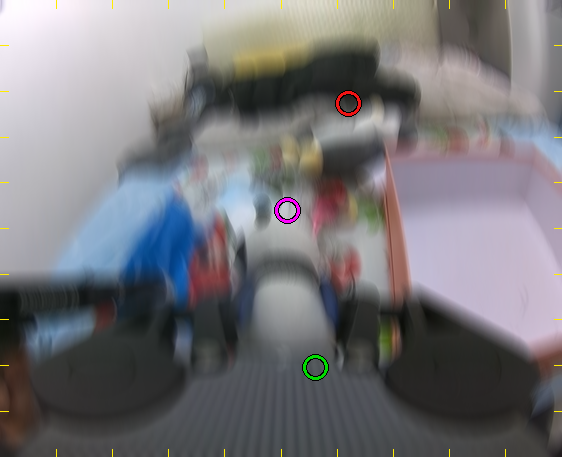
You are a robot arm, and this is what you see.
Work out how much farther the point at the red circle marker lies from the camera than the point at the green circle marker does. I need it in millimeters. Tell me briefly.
That's about 605 millimeters.
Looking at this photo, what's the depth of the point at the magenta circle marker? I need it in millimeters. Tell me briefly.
Looks like 451 millimeters.
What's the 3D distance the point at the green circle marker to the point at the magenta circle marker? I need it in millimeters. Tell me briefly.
Roughly 398 millimeters.
